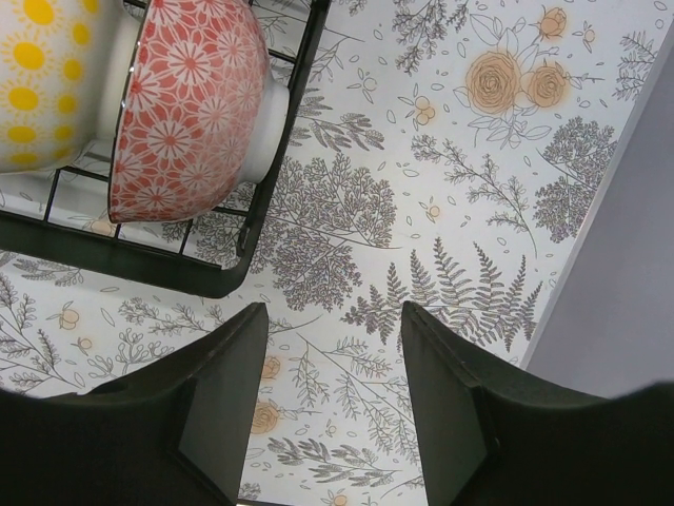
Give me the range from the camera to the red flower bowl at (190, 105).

138 mm

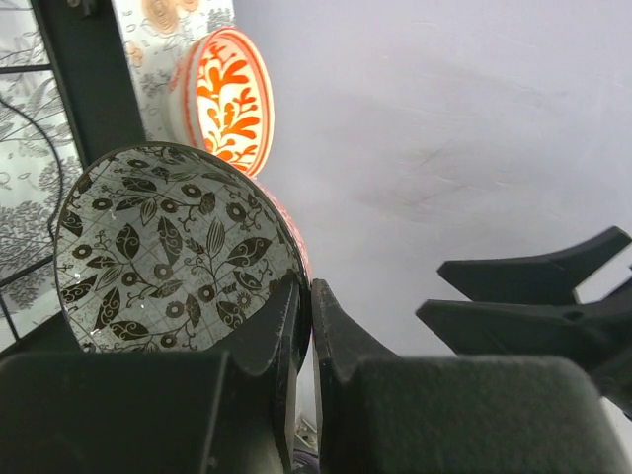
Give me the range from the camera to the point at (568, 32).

337 mm

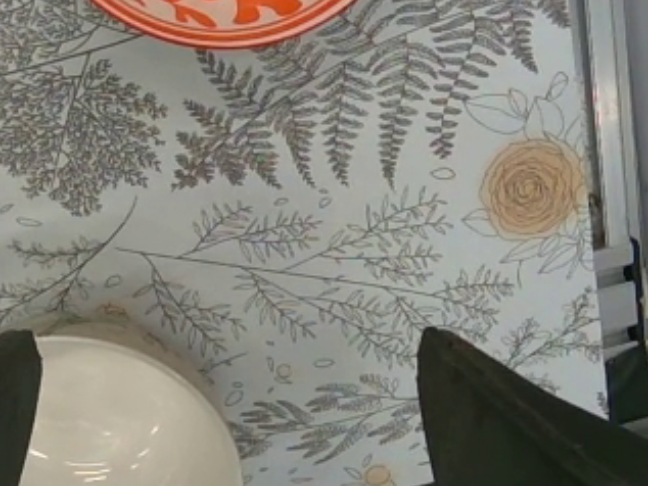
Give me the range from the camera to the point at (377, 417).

344 mm

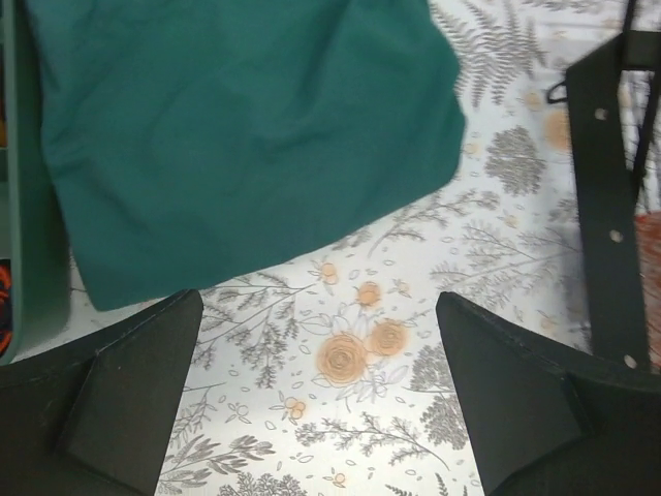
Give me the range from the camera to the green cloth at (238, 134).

271 mm

